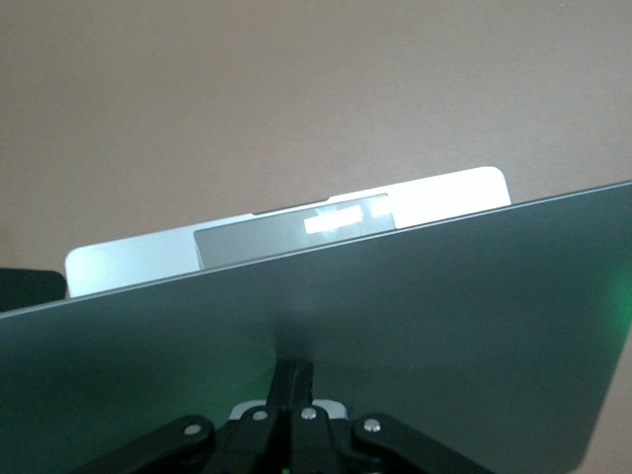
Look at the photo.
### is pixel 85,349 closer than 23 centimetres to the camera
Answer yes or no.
yes

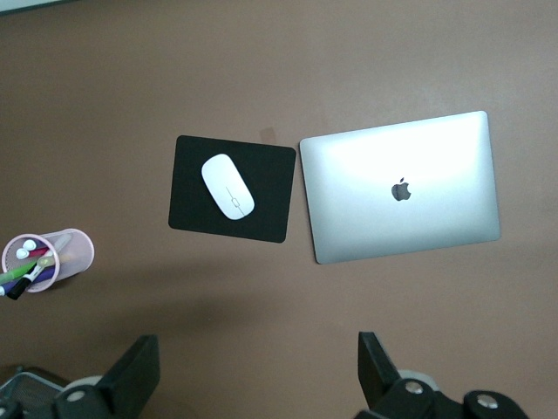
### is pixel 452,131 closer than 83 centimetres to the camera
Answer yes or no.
yes

